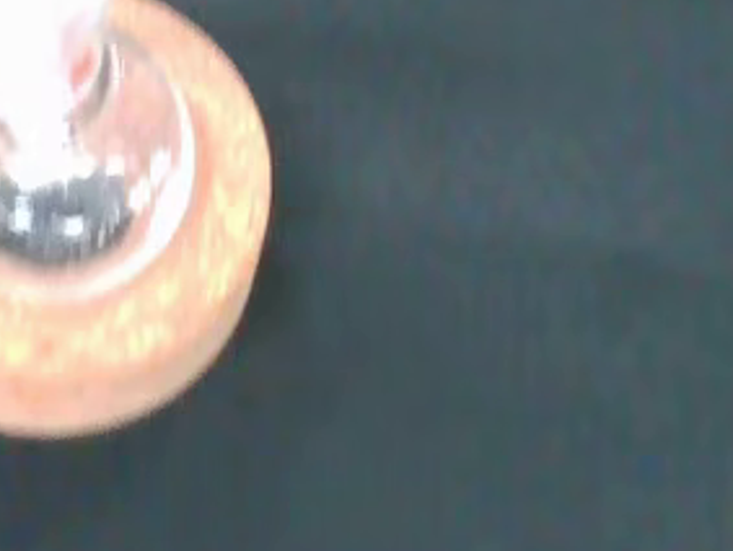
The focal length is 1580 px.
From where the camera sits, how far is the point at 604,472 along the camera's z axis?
30.6 centimetres

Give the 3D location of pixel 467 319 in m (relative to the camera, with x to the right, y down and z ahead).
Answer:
(0.020, 0.009, 0.313)

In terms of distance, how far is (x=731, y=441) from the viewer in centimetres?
31.4

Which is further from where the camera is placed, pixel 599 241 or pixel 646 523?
pixel 599 241

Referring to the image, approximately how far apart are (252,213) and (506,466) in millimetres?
70

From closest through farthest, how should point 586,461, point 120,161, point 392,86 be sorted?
point 120,161 < point 586,461 < point 392,86

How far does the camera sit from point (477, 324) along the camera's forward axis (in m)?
0.313

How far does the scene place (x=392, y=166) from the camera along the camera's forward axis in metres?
0.322

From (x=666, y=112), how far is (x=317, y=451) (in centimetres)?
10.8

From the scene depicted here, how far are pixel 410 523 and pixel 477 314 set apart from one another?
0.148 ft

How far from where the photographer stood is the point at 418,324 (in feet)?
1.018

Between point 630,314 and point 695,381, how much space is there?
0.018m

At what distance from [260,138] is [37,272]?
0.159 ft

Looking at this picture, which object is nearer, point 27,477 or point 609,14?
point 27,477

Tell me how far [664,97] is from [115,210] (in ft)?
0.433

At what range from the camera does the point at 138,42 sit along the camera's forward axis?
0.883 ft

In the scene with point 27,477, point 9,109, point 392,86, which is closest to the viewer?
point 9,109

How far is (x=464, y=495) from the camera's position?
29.9 centimetres

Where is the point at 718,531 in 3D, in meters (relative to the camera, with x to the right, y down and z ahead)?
(0.067, 0.049, 0.306)

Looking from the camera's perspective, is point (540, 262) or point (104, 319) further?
point (540, 262)

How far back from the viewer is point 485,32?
339mm

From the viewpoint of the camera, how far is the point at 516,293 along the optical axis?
0.317 meters

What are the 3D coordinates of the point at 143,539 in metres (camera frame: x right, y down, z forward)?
(-0.040, 0.048, 0.285)
